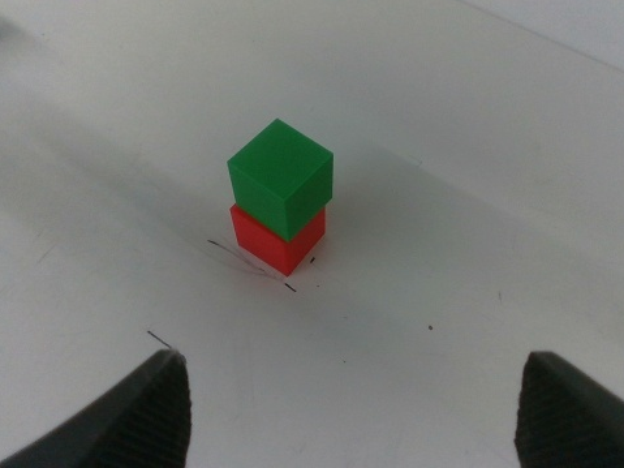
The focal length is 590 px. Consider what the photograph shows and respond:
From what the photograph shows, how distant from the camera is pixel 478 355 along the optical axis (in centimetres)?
40.8

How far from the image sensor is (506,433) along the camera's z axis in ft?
1.242

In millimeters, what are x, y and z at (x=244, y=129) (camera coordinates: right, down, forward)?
(-62, -95, 537)

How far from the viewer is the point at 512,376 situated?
400 millimetres

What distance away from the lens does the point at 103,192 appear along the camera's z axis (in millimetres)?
499

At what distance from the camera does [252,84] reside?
0.572 meters

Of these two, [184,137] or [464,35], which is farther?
[464,35]

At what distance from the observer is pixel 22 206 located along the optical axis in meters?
0.493

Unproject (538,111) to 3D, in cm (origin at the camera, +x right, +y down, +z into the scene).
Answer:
(20.8, -11.2, 54.0)

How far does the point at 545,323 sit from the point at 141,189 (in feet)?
1.105

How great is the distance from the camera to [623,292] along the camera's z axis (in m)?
0.433

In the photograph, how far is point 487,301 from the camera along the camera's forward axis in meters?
0.431

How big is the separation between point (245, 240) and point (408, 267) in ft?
0.414

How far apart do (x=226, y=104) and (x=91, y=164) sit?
5.22 inches

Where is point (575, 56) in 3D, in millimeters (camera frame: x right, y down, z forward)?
(259, -174, 580)

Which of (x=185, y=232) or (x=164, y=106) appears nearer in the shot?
(x=185, y=232)

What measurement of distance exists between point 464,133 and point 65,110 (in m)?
0.369

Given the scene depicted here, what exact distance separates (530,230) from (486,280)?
0.062 metres

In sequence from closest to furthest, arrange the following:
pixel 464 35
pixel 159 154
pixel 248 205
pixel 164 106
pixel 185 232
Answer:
pixel 248 205, pixel 185 232, pixel 159 154, pixel 164 106, pixel 464 35

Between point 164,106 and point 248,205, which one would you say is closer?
point 248,205

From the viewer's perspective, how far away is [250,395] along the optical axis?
398 millimetres

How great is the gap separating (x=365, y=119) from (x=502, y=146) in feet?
0.406

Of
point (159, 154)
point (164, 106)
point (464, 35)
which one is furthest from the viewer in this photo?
point (464, 35)
